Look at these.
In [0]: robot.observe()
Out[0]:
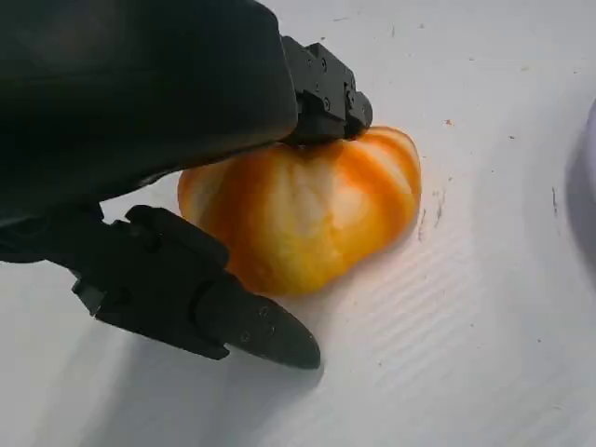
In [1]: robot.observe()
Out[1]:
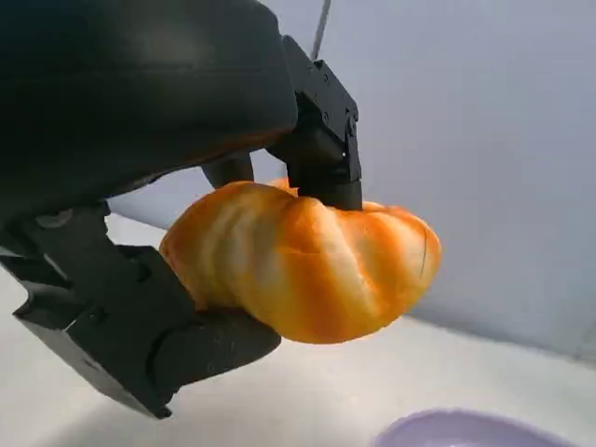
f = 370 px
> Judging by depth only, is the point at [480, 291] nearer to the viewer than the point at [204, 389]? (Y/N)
N.
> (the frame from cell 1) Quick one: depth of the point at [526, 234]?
40.1 centimeters.
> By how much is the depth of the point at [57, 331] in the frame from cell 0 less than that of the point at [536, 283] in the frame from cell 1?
23.2 centimeters.
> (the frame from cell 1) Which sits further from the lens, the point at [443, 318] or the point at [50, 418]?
The point at [443, 318].
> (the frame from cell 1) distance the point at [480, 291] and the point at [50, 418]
41.8 centimeters.
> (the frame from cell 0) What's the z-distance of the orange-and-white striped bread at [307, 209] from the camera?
13.0 centimeters.
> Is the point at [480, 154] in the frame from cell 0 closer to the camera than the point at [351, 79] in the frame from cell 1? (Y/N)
Y.
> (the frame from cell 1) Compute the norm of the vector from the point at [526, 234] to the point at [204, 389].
36.5 centimeters.
